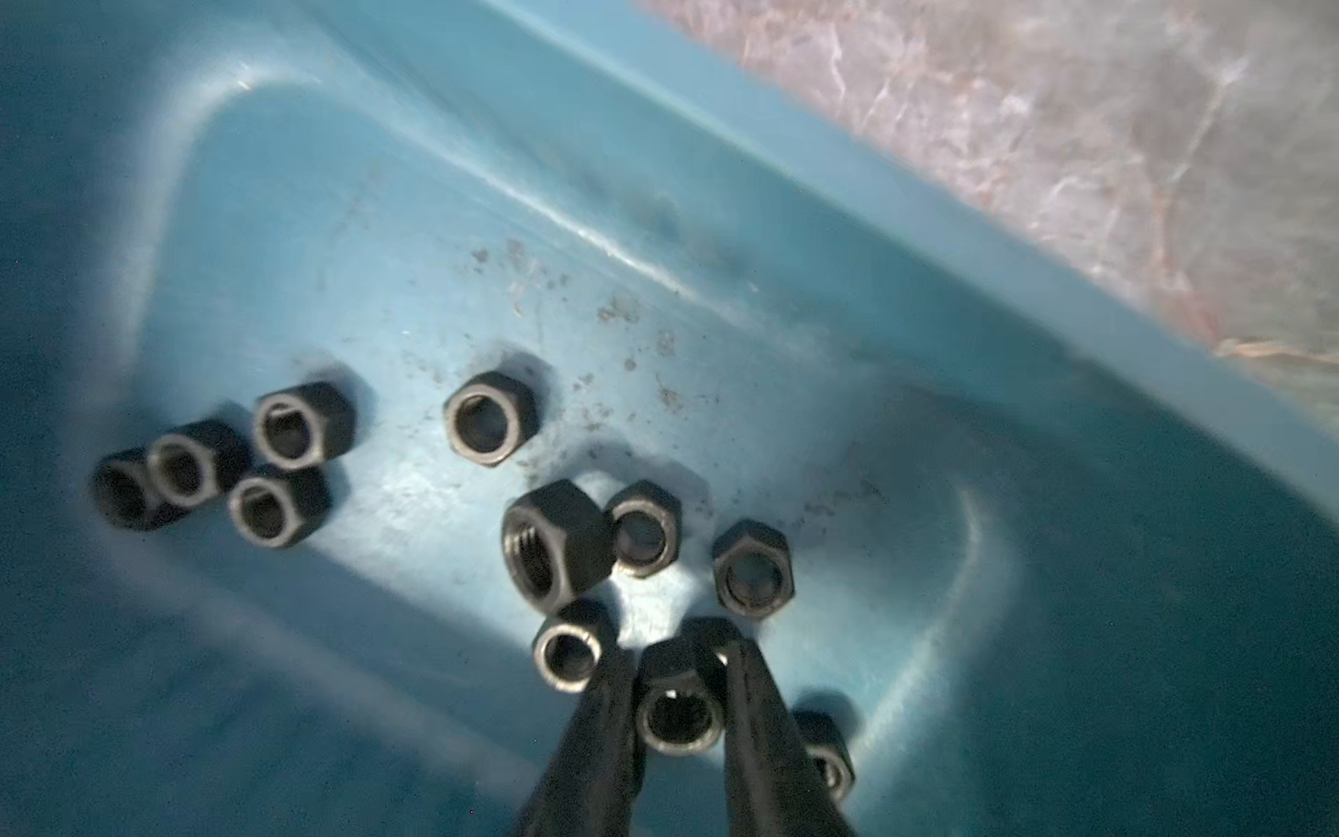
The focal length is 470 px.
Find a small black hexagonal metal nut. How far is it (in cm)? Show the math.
Pixel: (644, 510)
Endpoints: (638, 481), (654, 572)
Size in the image = √((654 - 638)² + (572 - 481)²) = 92 px
Actual size ≈ 2.0 cm
Distance = focal length × actual size / size in the image = 470 × 2.0 / 92 = 10.2 cm
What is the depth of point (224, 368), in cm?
11.7
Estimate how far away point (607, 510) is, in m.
0.11
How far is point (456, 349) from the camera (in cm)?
11.1
